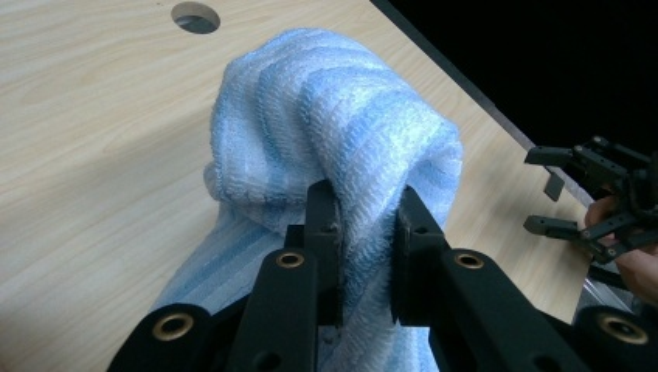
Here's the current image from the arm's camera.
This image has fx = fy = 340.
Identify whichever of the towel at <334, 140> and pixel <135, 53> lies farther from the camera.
That would be pixel <135, 53>.
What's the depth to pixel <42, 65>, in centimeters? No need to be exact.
Looks like 28 cm.
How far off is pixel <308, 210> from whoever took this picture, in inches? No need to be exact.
Roughly 3 in.
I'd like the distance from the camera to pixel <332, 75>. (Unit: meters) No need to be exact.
About 0.10 m.
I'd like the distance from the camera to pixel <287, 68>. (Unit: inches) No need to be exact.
Pixel <287, 68> sits about 4 in away.
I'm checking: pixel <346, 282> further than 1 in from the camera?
yes
